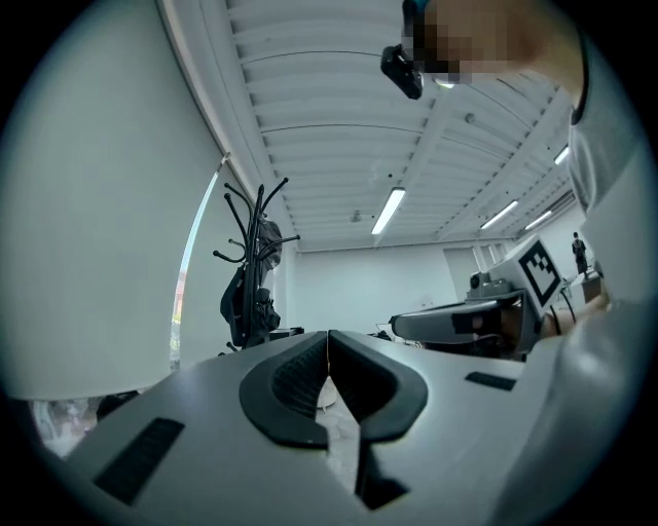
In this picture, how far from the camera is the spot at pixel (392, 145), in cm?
Approximately 153 cm.
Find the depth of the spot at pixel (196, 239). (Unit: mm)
909 mm or so.
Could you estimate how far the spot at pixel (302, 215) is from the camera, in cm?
Somewhere near 272 cm.
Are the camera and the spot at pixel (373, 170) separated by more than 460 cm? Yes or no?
No.
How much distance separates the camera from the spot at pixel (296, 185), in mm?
It's 2067 mm away.
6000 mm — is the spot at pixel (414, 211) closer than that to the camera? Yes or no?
Yes.
